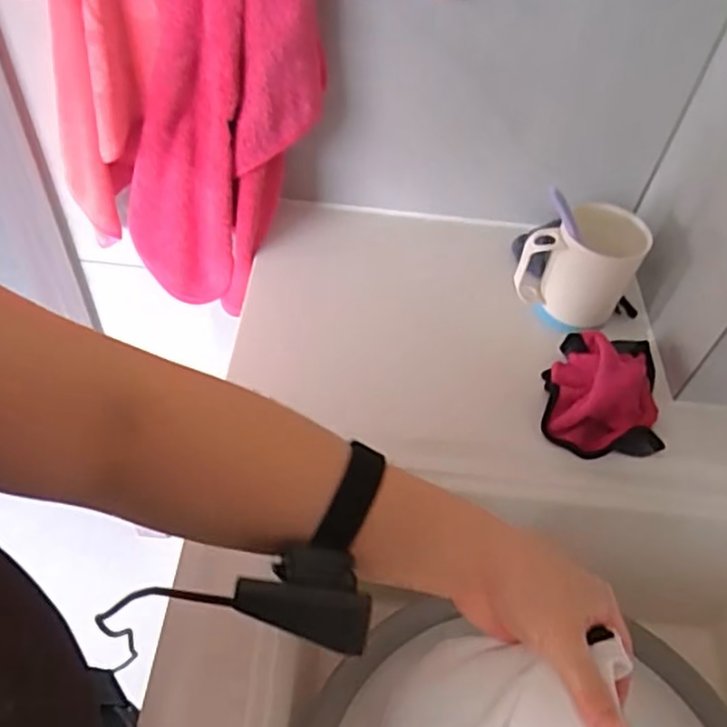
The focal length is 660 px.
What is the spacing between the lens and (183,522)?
1.126 ft

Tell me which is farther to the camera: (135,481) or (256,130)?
(256,130)

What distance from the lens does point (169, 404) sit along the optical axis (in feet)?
1.046

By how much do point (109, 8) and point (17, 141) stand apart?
267 mm

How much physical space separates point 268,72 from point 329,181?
194mm

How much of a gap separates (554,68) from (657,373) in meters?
0.309

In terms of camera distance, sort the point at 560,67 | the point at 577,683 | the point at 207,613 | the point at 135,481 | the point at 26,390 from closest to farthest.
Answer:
the point at 26,390, the point at 135,481, the point at 577,683, the point at 207,613, the point at 560,67

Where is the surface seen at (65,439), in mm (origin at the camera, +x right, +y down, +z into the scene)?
(-136, 34, 301)

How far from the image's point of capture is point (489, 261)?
0.689 meters

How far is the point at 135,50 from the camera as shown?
581 mm

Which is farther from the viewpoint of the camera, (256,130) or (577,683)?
(256,130)

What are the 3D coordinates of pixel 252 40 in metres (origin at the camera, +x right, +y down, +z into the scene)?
(-0.093, -0.271, 0.553)

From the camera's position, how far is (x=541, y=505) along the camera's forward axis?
562 mm

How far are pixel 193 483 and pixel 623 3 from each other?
549mm

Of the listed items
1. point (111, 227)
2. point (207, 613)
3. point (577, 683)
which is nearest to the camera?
point (577, 683)

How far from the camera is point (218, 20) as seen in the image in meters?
0.548

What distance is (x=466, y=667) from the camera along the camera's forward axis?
0.451 meters

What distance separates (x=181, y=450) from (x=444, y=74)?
0.489 m

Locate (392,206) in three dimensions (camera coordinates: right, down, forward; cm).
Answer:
(3.4, -18.4, 77.1)

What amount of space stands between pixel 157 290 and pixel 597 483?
62.9cm

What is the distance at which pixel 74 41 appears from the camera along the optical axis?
22.75 inches

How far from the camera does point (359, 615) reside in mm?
332

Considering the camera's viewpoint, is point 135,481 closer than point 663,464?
Yes
